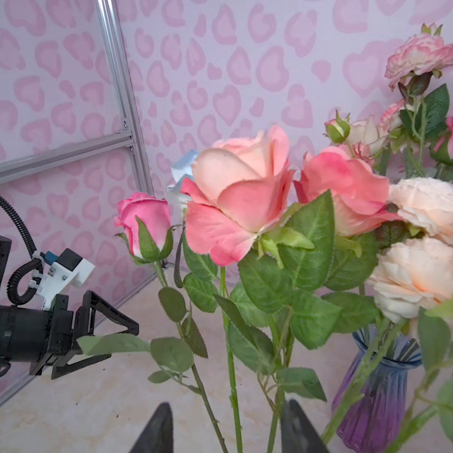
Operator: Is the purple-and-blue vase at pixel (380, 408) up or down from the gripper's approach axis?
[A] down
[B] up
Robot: A
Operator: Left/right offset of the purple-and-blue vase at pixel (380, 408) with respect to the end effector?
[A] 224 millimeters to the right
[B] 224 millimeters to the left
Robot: A
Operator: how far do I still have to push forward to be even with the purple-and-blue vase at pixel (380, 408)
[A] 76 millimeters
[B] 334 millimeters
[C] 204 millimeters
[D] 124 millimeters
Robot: C
